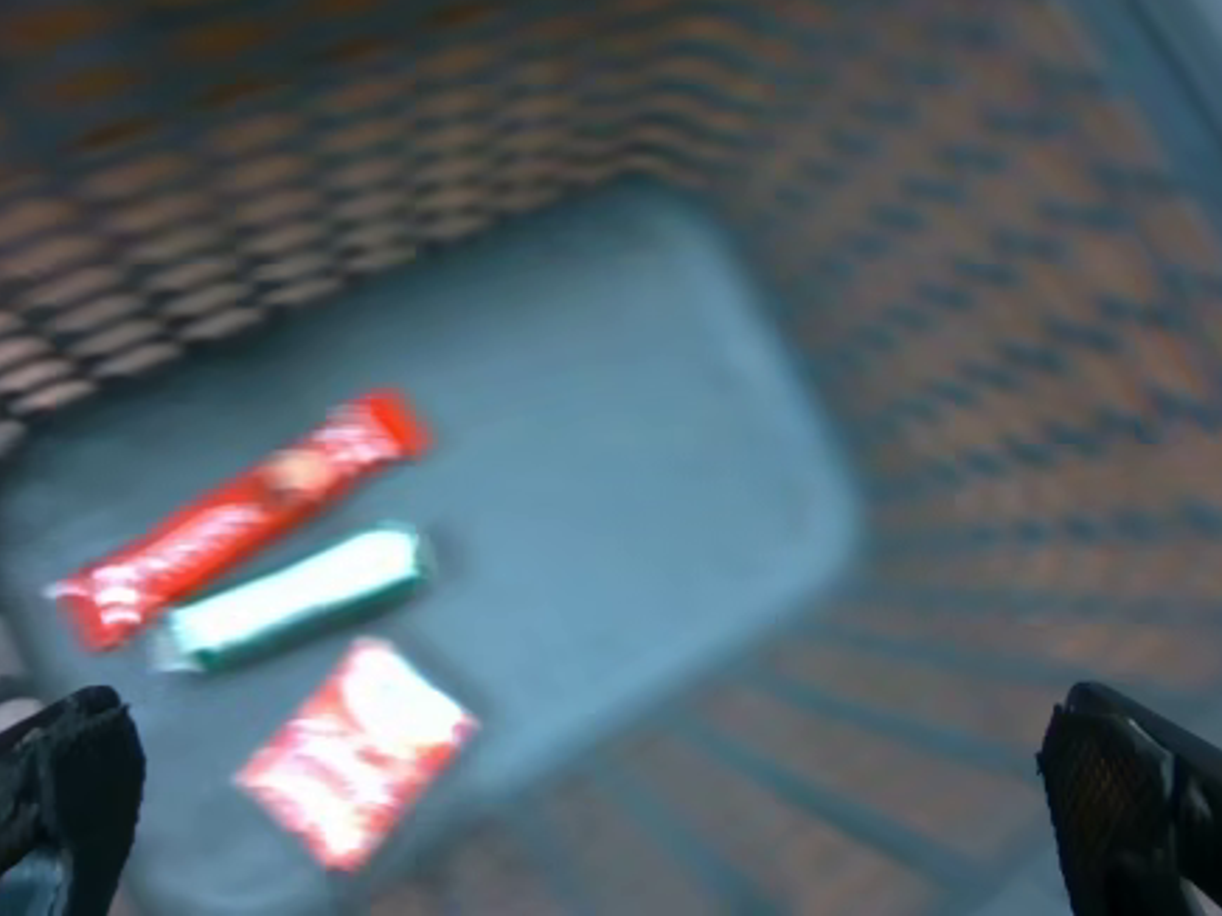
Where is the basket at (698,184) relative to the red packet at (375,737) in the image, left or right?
right
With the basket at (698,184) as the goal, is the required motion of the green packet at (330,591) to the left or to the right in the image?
right
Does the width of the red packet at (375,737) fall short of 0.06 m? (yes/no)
No.
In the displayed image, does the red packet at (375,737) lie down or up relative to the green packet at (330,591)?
down
